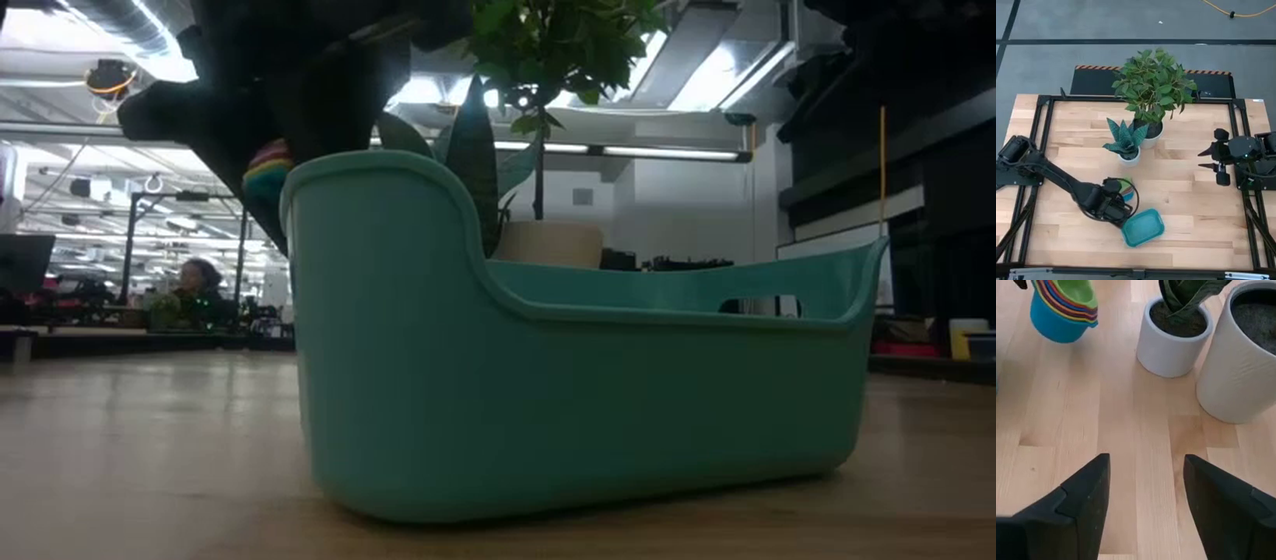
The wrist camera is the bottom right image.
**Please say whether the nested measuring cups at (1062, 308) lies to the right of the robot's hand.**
nope

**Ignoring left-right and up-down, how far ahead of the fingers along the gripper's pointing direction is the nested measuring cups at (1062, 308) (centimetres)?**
22.5 cm

